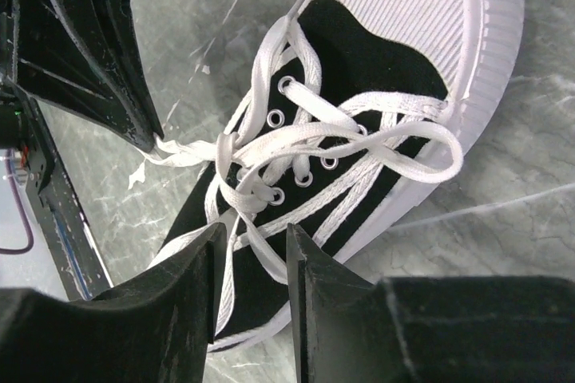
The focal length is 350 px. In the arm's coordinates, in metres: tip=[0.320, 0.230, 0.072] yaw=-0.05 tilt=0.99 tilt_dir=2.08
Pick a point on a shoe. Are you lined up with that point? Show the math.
Shoe: pixel (355, 127)
Going straight down, the gripper lands at: (256, 233)
Error right in the picture ≈ 0.037 m
Error up in the picture ≈ 0.045 m
Picture right, in the arm's axes = (cos(yaw), sin(yaw)) = (cos(-0.05), sin(-0.05)) = (0.999, -0.050)
Picture up, in the arm's axes = (-sin(yaw), cos(yaw)) = (0.050, 0.999)
Move = error right · picture right + error up · picture up = 0.037 · (0.999, -0.050) + 0.045 · (0.050, 0.999) = (0.039, 0.043) m
New position = tip + move = (0.320, 0.230) + (0.039, 0.043) = (0.359, 0.273) m
Distance to move = √(0.039² + 0.043²) = 0.058 m
Lined up (within 0.02 m)? 0.058 ≥ 0.02, so no
